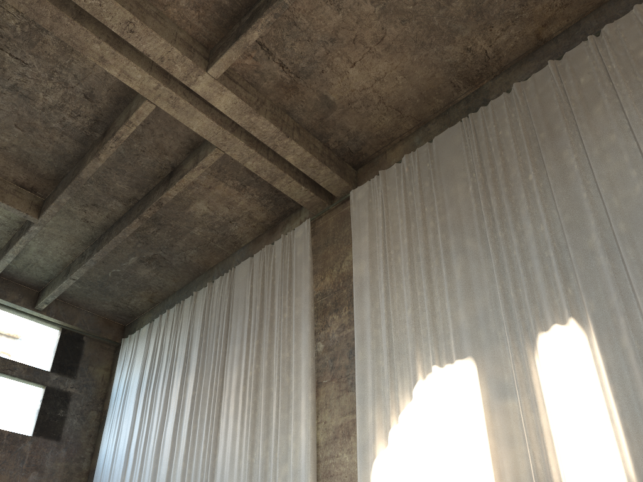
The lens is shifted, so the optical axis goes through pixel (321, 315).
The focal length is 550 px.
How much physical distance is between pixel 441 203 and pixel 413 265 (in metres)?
1.10

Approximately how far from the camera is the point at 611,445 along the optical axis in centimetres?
575

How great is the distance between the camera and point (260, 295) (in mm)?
11563

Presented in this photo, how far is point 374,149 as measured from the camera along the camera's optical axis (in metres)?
10.7

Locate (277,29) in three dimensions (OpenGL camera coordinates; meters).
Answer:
(-0.69, 4.46, -8.60)

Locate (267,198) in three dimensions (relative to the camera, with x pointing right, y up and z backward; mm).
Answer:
(-1152, 2525, -11843)

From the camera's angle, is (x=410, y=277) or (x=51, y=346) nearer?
(x=410, y=277)

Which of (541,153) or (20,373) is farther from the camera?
(20,373)

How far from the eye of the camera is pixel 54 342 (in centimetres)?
4083

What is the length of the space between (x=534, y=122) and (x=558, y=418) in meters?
4.44

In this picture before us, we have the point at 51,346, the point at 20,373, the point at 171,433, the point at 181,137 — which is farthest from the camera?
the point at 51,346

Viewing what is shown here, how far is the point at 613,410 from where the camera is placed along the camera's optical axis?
5.92m

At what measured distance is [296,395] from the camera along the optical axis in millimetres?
9570

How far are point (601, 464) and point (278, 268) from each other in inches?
290

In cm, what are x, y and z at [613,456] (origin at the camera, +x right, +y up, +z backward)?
(301, -145, -568)

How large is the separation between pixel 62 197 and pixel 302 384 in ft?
20.3

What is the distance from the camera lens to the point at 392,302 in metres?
8.75

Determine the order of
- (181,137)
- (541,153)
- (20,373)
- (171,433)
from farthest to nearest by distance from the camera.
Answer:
(20,373)
(171,433)
(181,137)
(541,153)

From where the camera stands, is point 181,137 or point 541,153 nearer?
point 541,153

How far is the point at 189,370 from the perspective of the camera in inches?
494

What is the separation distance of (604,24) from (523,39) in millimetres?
1155

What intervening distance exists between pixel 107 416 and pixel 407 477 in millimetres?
10115

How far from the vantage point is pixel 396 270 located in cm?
899
